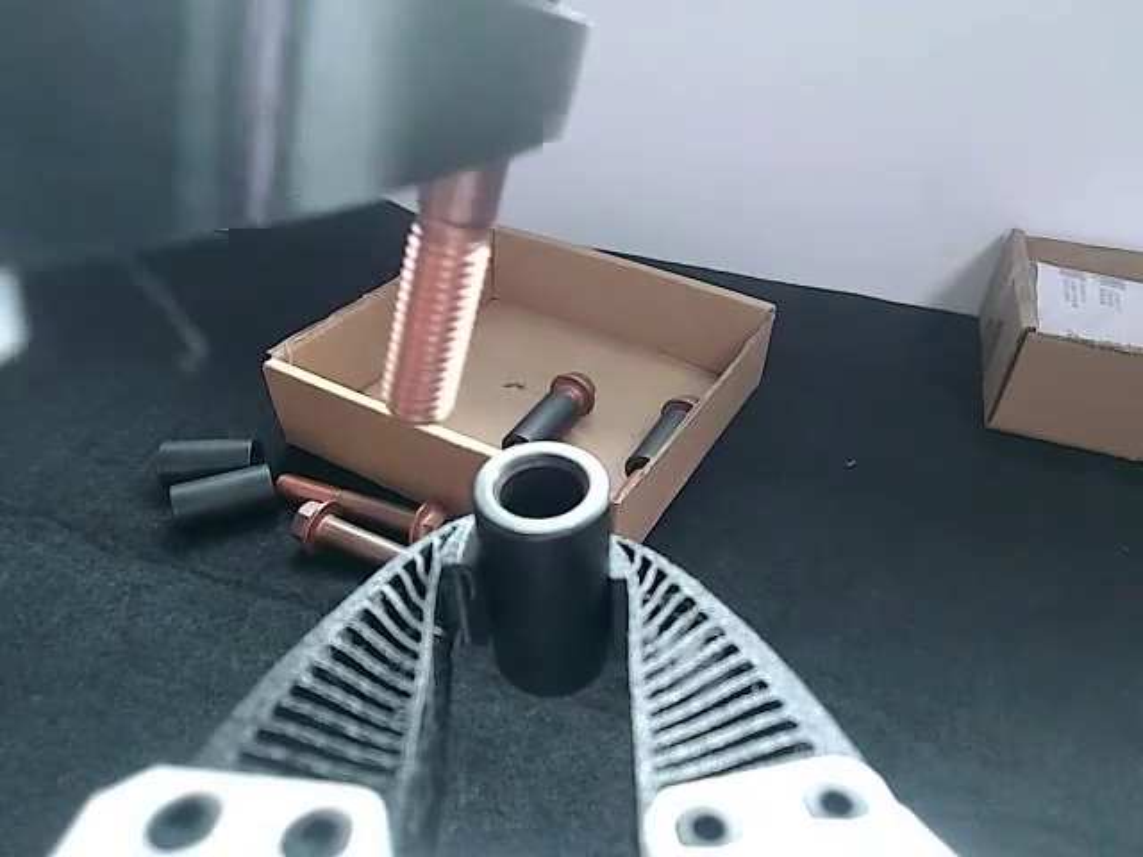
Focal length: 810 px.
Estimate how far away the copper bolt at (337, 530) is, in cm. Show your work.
True size ~ 3.5 cm
Opposite edges: (292, 522), (387, 539)
Size in pixels = sqrt((387 - 292)**2 + (539 - 522)**2) = 97 px
Depth = focal length * true size / size in pixels = 810 * 3.5 / 97 = 29.2 cm
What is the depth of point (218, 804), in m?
0.076
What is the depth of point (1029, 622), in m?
0.279
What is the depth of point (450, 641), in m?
0.109
